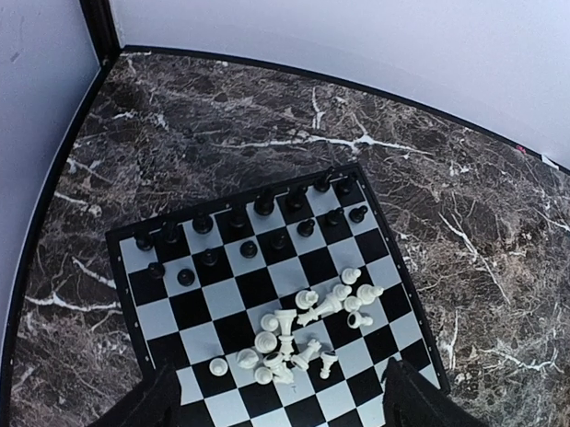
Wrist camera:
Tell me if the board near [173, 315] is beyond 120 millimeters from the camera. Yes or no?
yes

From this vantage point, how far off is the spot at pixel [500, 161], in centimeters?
It's about 43.7 centimeters away.

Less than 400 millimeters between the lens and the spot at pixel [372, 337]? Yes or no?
yes

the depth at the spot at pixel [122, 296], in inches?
It's about 10.0 inches away.

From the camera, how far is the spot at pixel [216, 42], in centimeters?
Roughly 39.7 centimeters.

